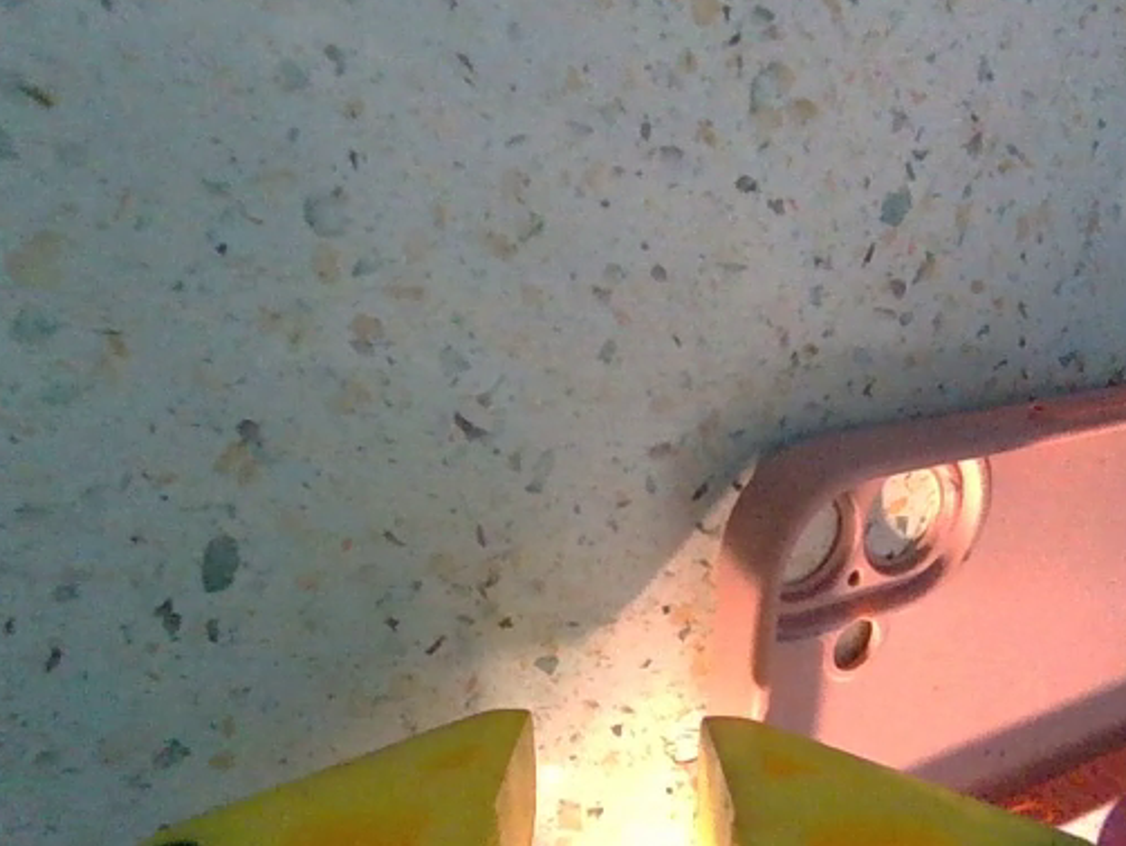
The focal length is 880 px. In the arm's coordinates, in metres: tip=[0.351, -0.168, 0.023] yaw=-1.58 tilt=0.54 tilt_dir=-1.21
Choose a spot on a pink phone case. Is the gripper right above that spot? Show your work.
Pink phone case: pixel (1120, 530)
Spot straight below the gripper: (565, 704)
Gap right in the image ≈ 0.100 m
Gap up in the image ≈ 0.004 m
Image right, in the arm's axes = (cos(yaw), sin(yaw)) = (cos(-1.58), sin(-1.58)) = (-0.009, -1.000)
Image up, in the arm's axes = (-sin(yaw), cos(yaw)) = (1.000, -0.009)
Move = gap right · image right + gap up · image up = 0.100 · (-0.009, -1.000) + 0.004 · (1.000, -0.009) = (0.003, -0.100) m
Goal = tip + move = (0.351, -0.168) + (0.003, -0.100) = (0.354, -0.268) m
Length of the move = √(0.003² + (-0.100)²) = 0.100 m
Lined up (within 0.02 m)? 0.100 ≥ 0.02, so no
